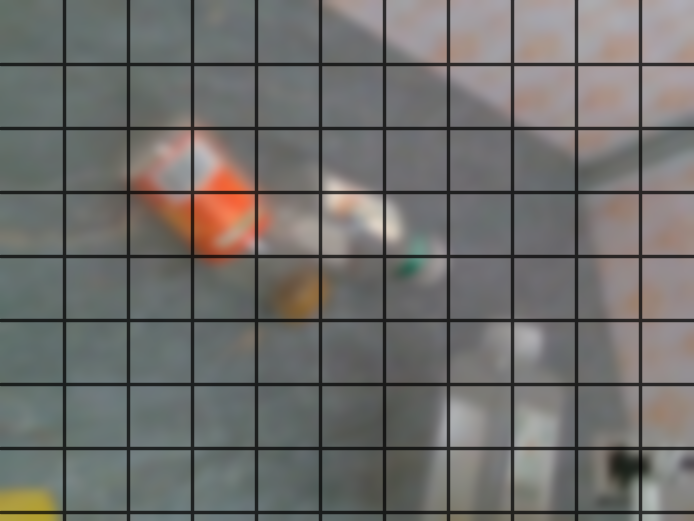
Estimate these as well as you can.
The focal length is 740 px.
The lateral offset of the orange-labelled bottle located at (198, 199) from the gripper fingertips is 13.5 centimetres to the left.
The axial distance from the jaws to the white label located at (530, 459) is 28.8 centimetres.
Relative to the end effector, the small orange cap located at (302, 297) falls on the left.
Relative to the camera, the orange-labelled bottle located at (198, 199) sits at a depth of 44.8 centimetres.
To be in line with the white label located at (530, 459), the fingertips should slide 6.9 centimetres to the right.
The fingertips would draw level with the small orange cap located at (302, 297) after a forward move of 36.1 centimetres.
